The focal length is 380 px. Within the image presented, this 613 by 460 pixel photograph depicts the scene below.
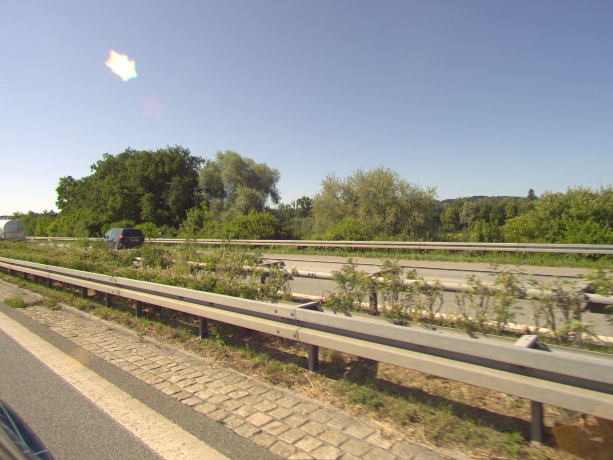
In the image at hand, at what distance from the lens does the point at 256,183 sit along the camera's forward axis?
57.5 meters

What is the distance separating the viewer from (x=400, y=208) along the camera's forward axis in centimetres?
3294

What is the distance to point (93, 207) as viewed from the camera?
6467 cm

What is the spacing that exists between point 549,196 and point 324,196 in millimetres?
19976

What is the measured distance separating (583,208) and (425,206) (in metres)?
14.5

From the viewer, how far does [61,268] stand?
8.44m

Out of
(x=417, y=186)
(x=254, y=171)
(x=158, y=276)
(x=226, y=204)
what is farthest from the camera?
(x=254, y=171)

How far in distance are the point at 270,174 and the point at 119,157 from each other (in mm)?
28044

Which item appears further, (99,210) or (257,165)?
(99,210)

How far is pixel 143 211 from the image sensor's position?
54662 millimetres

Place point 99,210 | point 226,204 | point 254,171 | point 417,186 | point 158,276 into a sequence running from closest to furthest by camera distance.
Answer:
point 158,276 < point 417,186 < point 226,204 < point 254,171 < point 99,210

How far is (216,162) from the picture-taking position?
196 feet

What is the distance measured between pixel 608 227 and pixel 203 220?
1298 inches

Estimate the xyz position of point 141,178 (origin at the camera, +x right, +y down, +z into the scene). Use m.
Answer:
(-24.42, -7.48, 56.91)

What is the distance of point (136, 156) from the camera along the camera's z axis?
61420mm

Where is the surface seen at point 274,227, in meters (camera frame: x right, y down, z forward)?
(-2.61, -0.18, 31.80)

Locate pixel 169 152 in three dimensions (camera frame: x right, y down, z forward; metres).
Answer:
(-20.62, -11.30, 57.72)

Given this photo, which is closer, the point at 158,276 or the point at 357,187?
the point at 158,276

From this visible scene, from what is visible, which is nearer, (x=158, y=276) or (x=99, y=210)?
(x=158, y=276)

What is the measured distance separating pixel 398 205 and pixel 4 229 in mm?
53788

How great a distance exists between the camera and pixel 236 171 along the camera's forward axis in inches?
2226

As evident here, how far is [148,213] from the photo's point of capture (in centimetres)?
5349

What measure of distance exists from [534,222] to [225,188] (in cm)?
4475
